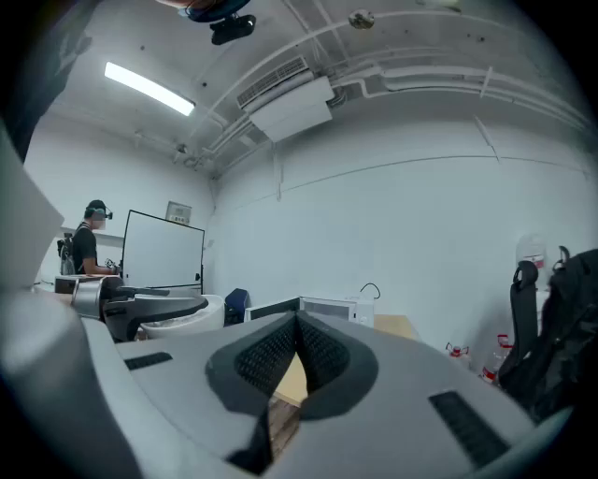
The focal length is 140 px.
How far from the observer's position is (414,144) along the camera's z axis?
0.99 metres

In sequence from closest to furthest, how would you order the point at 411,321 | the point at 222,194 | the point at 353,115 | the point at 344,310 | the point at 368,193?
the point at 344,310 → the point at 411,321 → the point at 368,193 → the point at 353,115 → the point at 222,194

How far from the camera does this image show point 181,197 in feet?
6.76

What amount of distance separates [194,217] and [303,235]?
2162 millimetres

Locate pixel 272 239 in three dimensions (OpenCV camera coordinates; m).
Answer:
(-0.314, 0.015, 1.667)

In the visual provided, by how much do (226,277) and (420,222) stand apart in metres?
2.50

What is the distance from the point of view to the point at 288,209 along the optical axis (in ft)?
5.30

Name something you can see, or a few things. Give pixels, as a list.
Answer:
- whiteboard (163,249)

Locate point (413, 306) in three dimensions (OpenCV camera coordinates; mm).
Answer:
(908, 535, 869)

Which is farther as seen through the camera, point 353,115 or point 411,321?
point 353,115

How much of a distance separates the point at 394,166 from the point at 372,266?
942mm

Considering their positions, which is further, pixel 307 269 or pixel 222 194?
pixel 222 194

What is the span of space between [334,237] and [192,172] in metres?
2.86

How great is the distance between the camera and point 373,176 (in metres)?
1.18

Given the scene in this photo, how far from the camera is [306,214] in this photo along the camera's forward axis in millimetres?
1485

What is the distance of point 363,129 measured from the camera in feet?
4.17

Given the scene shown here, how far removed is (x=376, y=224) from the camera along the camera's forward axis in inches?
44.25

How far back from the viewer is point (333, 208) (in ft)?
4.40
